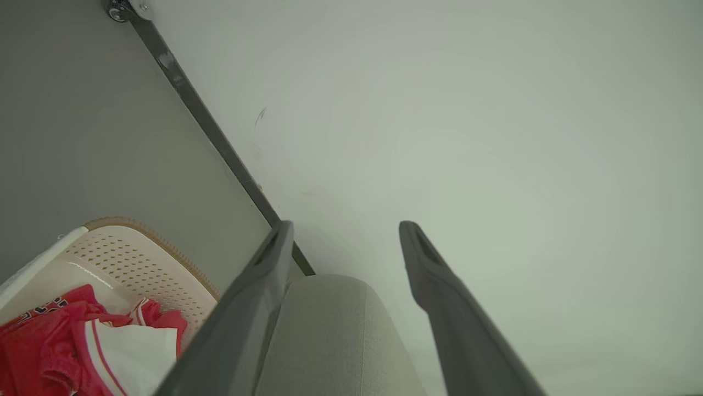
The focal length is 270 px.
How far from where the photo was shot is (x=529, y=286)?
3.386ft

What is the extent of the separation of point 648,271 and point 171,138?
1591 millimetres

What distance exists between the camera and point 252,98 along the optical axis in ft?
2.284

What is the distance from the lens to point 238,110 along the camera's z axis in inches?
28.21

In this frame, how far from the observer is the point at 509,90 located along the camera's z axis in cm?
63.5

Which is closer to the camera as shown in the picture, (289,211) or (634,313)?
(289,211)

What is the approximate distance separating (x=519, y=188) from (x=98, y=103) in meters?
1.042

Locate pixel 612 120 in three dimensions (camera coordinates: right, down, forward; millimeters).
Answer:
(659, -226, 645)

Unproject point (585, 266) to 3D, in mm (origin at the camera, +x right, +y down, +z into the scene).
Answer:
(839, 206, 931)

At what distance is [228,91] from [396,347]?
0.831 meters

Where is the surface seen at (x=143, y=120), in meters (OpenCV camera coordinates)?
(-0.467, -0.200, 0.580)

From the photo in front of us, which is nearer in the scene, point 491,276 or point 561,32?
point 561,32

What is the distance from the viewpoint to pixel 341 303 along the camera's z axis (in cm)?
68.3

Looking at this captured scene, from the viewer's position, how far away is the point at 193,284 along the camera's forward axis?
0.461m

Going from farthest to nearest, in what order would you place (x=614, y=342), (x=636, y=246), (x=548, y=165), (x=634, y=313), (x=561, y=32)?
(x=614, y=342)
(x=634, y=313)
(x=636, y=246)
(x=548, y=165)
(x=561, y=32)

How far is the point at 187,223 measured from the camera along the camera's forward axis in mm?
637

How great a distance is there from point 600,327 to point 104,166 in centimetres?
182.1

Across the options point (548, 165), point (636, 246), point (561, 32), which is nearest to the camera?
point (561, 32)

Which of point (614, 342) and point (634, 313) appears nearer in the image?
point (634, 313)

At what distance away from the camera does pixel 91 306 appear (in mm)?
386

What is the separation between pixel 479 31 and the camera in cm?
57.2

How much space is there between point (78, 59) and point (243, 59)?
0.317 m

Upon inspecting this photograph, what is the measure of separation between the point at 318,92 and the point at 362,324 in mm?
586
